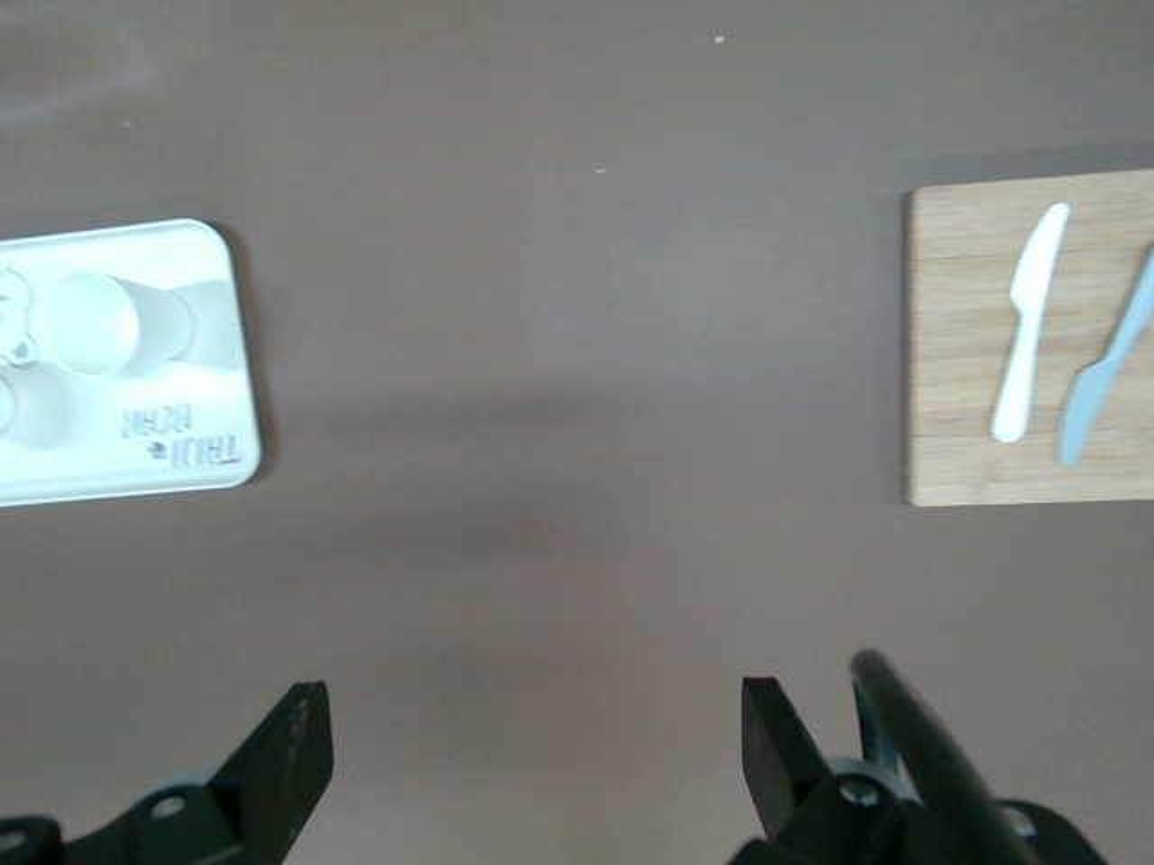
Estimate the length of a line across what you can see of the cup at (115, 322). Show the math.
True size ≈ 7.1 cm
Endpoints: (115, 278), (115, 372)
Size in the image = 372 - 278 = 94 px
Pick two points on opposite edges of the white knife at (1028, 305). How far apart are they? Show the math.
True size ≈ 16.7 cm
Endpoints: (1002, 440), (1048, 210)
Size in the image = √((1048 - 1002)² + (440 - 210)²) = 235 px
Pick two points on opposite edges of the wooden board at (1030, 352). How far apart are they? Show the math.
True size ≈ 23.5 cm
Endpoints: (1030, 181), (1030, 501)
Size in the image = 501 - 181 = 320 px
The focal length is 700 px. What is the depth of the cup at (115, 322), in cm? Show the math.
Depth = focal length · true size / size in the image = 700 · 7.1 / 94 = 52.9 cm
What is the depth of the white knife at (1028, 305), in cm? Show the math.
Depth = focal length · true size / size in the image = 700 · 16.7 / 235 = 49.7 cm
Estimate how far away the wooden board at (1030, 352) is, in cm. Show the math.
Depth = focal length · true size / size in the image = 700 · 23.5 / 320 = 51.4 cm
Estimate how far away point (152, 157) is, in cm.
55.9
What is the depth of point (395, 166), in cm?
54.3
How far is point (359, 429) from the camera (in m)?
0.576
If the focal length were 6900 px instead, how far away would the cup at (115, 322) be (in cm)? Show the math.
Depth = focal length · true size / size in the image = 6900 · 7.1 / 94 = 521.2 cm
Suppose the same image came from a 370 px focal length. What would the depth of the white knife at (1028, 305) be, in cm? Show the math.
Depth = focal length · true size / size in the image = 370 · 16.7 / 235 = 26.3 cm
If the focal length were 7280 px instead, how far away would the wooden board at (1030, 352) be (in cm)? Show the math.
Depth = focal length · true size / size in the image = 7280 · 23.5 / 320 = 534.6 cm
